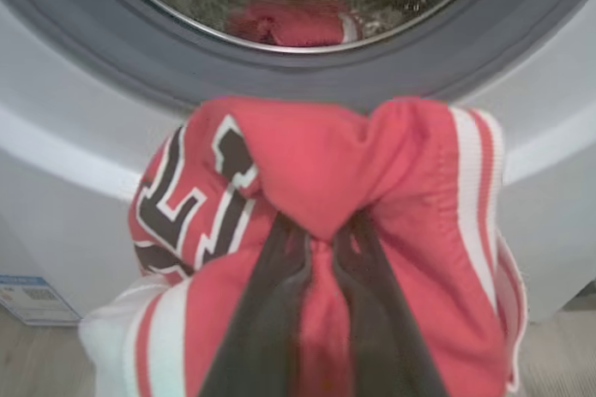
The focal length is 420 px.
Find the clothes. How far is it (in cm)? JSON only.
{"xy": [321, 161], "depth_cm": 9.2}
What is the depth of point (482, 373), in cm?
8.9
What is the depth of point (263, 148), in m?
0.093
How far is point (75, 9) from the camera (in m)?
0.219
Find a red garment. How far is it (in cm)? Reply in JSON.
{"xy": [291, 22], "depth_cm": 35.9}
